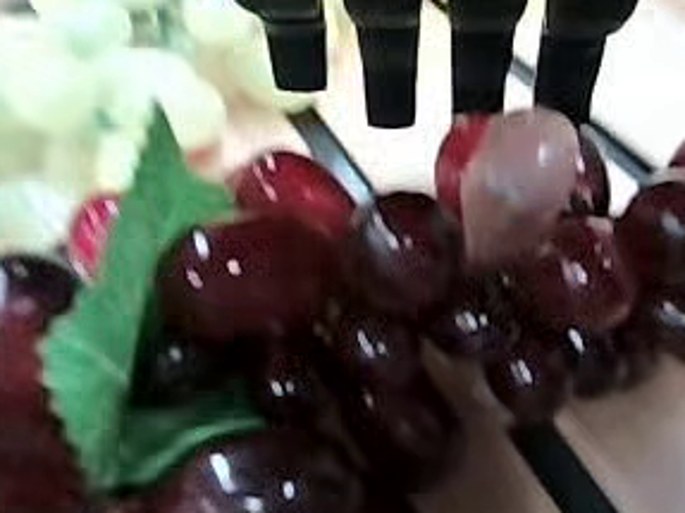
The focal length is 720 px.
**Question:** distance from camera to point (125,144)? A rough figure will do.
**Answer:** 19 centimeters.

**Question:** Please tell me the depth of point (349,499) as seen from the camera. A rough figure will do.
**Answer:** 11 centimeters.

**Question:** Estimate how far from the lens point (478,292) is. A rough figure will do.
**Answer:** 14 centimeters.

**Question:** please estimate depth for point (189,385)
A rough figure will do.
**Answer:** 12 centimeters.

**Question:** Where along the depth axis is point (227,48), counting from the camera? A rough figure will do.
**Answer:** 22 centimeters.

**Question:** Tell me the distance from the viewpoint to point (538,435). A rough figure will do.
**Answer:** 14 centimeters.

